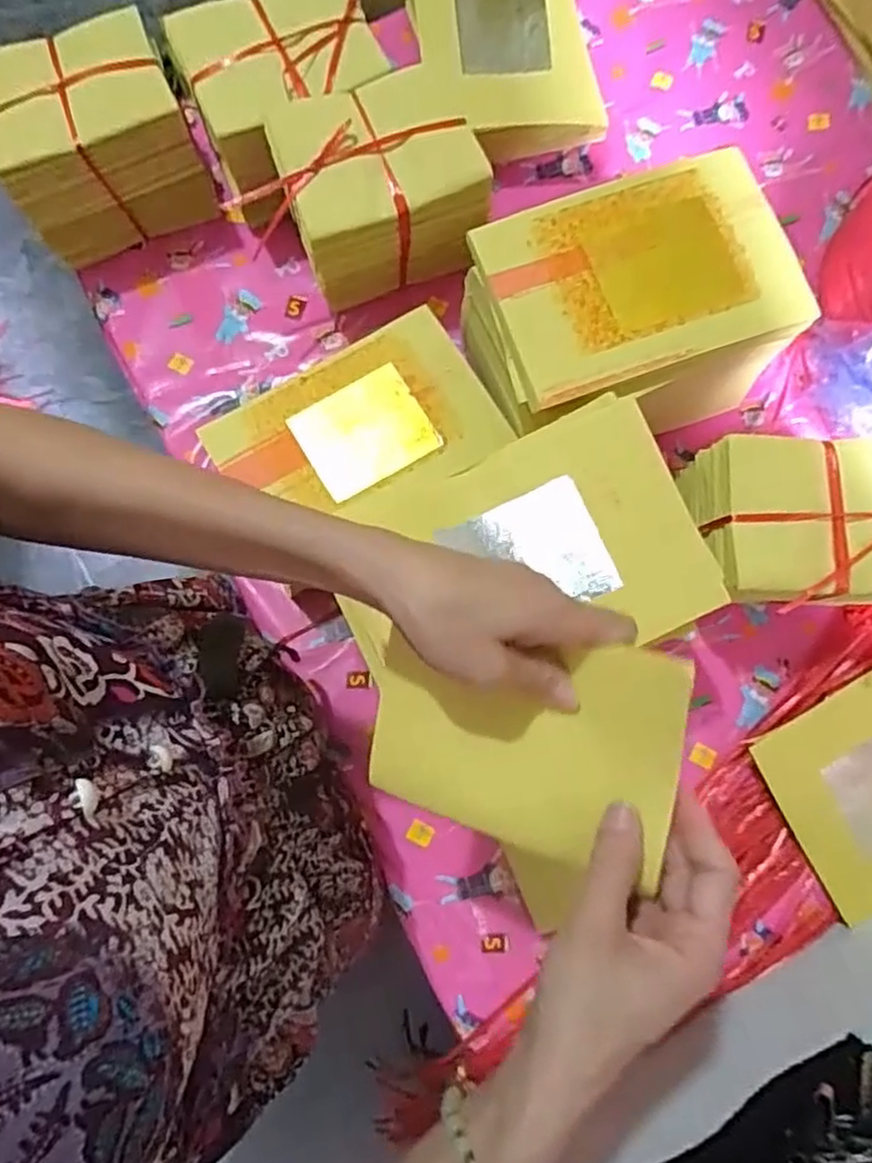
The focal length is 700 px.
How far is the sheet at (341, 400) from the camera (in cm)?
60.2
